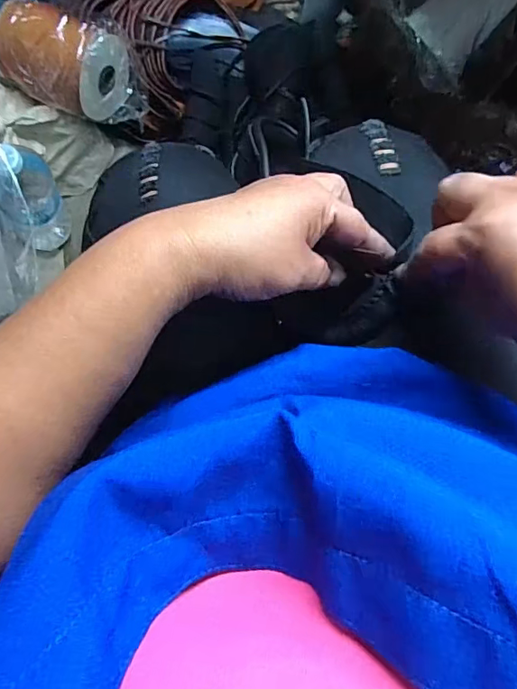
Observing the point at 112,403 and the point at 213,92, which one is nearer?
the point at 112,403

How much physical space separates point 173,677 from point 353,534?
65mm

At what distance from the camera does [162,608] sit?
167mm

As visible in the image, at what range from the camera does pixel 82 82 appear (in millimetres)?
605

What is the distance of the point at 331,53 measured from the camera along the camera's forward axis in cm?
67.9

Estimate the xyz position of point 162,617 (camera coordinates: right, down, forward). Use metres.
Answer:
(-0.030, 0.087, 0.164)

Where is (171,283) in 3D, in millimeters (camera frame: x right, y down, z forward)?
(-40, -29, 234)

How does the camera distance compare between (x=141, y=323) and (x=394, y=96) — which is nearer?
(x=141, y=323)

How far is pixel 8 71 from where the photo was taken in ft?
2.060

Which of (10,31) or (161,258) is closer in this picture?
(161,258)

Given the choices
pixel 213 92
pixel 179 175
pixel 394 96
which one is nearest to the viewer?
pixel 179 175

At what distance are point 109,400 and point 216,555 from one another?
0.098 metres

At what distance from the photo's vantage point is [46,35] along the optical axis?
58.8 cm

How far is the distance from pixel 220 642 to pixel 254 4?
2.741 feet

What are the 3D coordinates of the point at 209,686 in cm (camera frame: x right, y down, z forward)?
(-1.4, 9.7, 14.7)

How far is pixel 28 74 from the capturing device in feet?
2.029

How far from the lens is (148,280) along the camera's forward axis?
227 mm

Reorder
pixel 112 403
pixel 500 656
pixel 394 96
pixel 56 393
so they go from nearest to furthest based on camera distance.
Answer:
1. pixel 500 656
2. pixel 56 393
3. pixel 112 403
4. pixel 394 96

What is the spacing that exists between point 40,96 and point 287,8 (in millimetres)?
421

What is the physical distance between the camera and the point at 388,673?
0.148 m

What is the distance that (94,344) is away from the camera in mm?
221

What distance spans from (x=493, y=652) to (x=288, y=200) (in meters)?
0.200

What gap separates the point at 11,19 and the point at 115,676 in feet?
2.331
